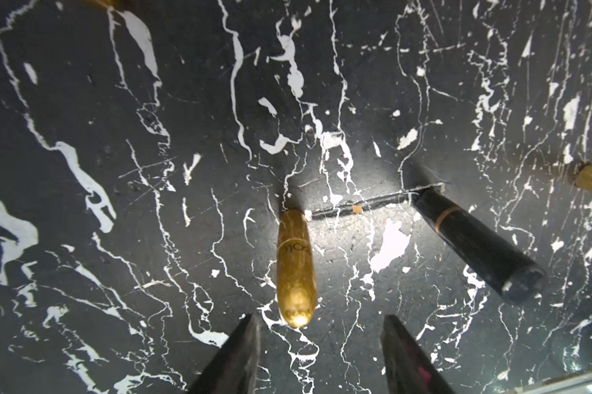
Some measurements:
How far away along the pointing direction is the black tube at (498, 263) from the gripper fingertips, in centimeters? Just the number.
1.8
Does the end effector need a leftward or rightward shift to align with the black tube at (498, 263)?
right
